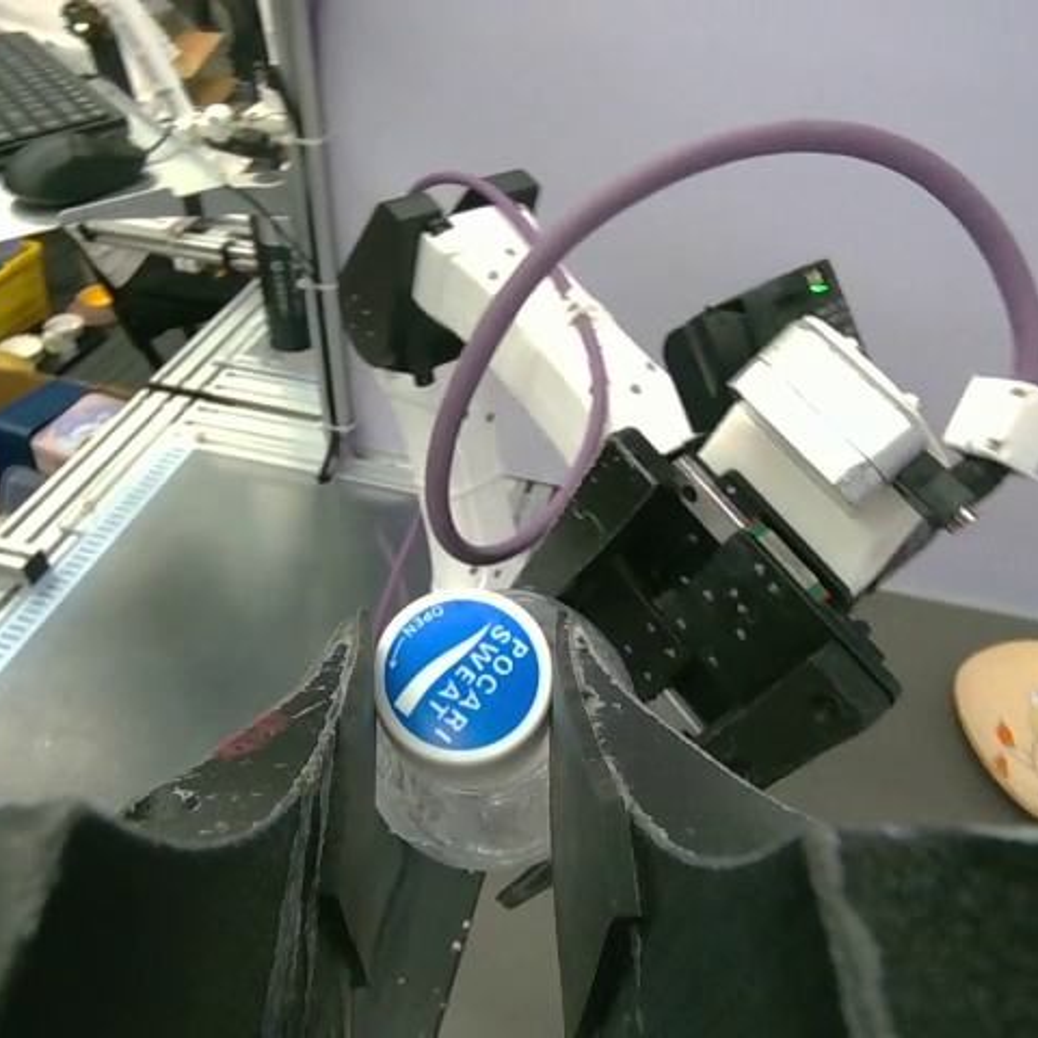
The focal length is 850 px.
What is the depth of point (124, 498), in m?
0.926
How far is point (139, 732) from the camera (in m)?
0.712
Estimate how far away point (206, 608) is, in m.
0.812
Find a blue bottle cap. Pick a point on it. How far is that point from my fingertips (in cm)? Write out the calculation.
Where the fingertips would meet: at (473, 641), depth ≈ 14.9 cm
Blue bottle cap: at (463, 660), depth ≈ 13.0 cm
Forward = object depth - fingertip depth = 13.0 - 14.9 = -1.9 cm
Right of the fingertips ≈ -0.1 cm
Down from the fingertips ≈ 0.0 cm
Distance = sqrt(forward^2 + right^2 + down^2) = sqrt((-1.9)^2 + (-0.1)^2 + 0.0^2) = 1.9 cm
